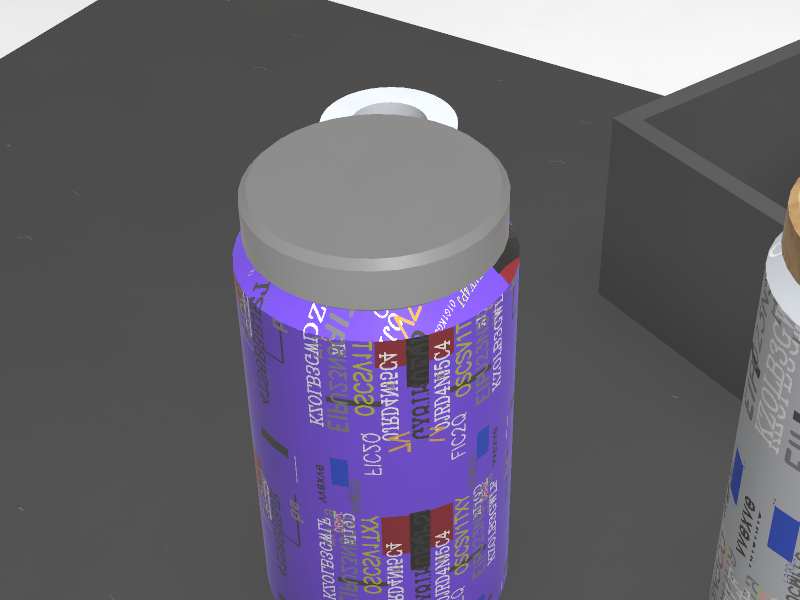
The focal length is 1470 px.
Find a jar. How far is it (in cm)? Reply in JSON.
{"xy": [380, 359], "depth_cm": 33.9}
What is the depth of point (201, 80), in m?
0.667
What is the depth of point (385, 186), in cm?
34.9
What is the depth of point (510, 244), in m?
0.359
